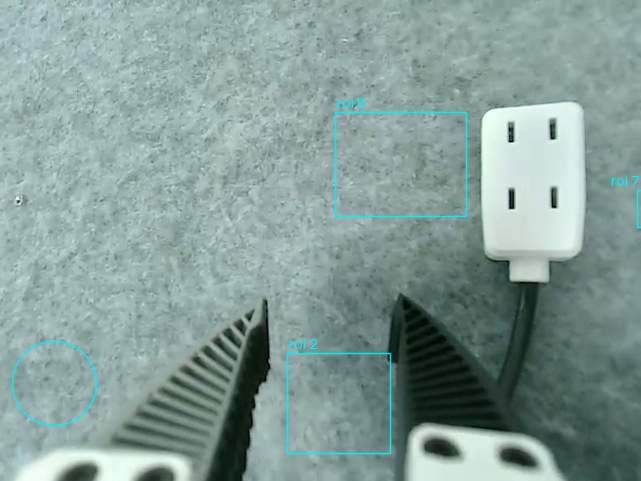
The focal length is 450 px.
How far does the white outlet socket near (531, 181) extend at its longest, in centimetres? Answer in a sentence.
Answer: It measures roughly 5.6 cm.
